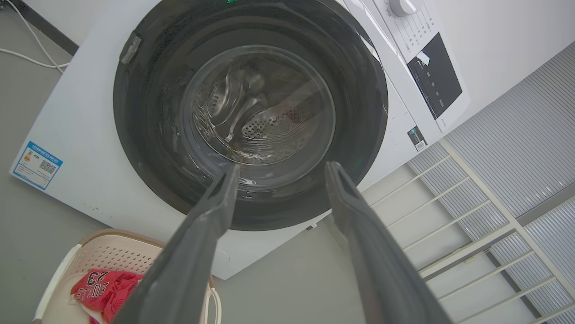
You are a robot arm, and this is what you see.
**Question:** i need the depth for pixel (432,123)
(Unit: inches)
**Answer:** 19.2 inches

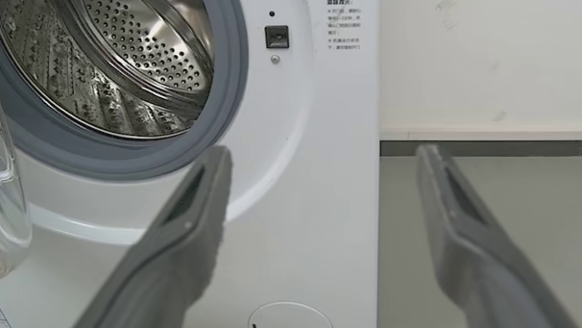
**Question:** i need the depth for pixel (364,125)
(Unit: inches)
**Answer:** 18.6 inches

